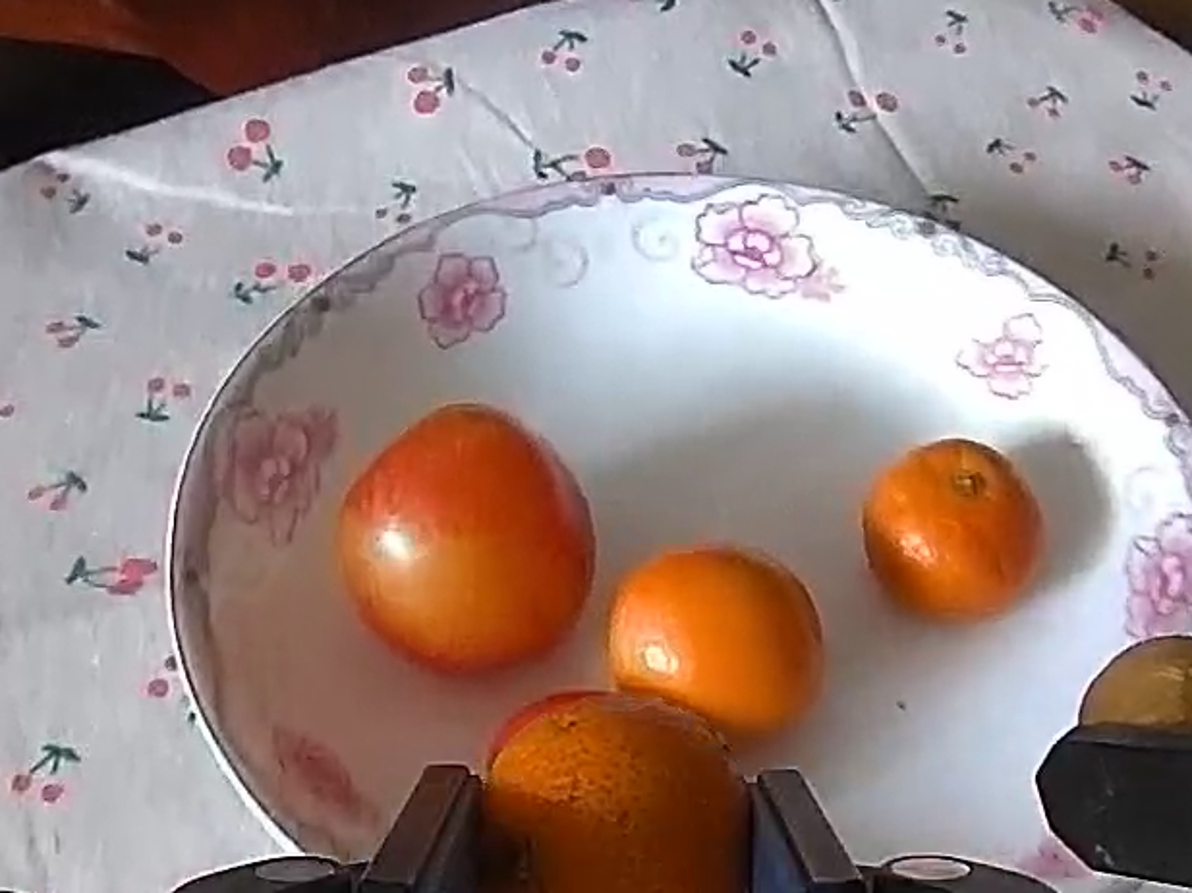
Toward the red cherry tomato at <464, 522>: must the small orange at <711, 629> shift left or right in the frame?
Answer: left
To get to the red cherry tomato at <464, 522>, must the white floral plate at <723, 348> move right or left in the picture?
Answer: left
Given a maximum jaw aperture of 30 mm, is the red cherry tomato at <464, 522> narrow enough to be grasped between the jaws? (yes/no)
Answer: no
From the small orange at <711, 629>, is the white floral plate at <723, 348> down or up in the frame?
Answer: up
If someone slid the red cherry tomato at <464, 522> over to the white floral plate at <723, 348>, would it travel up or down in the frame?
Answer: up
